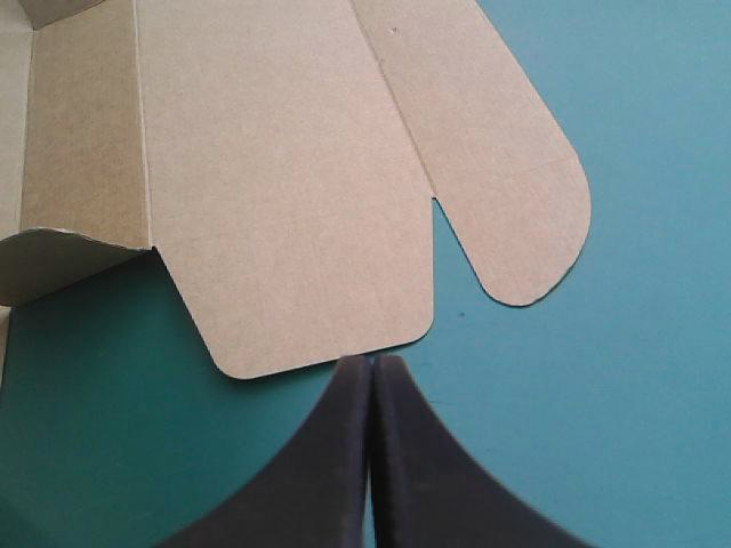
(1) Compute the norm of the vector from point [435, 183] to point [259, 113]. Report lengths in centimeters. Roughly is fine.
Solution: 14 centimeters
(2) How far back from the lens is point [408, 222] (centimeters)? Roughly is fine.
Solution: 36 centimeters
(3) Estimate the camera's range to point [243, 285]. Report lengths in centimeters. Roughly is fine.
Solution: 34 centimeters
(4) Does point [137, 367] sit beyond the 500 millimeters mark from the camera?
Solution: no
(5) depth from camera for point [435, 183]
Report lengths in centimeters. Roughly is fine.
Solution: 38 centimeters
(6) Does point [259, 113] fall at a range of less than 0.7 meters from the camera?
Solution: yes
